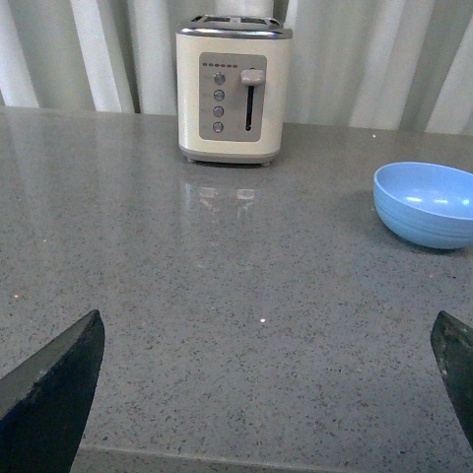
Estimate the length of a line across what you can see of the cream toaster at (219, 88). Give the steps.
Actual size ≈ 14.2 cm
Edge pixels: (177, 87), (285, 91)
Apparent size = sqrt((285 - 177)^2 + (91 - 87)^2) = 108 px
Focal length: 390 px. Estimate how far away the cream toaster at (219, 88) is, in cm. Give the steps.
Depth = focal length * actual size / apparent size = 390 * 14.2 / 108 = 51.3 cm
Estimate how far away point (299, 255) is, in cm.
39.1
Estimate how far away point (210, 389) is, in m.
0.256
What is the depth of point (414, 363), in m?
0.281
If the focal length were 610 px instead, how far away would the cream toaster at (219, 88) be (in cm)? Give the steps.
Depth = focal length * actual size / apparent size = 610 * 14.2 / 108 = 80.2 cm
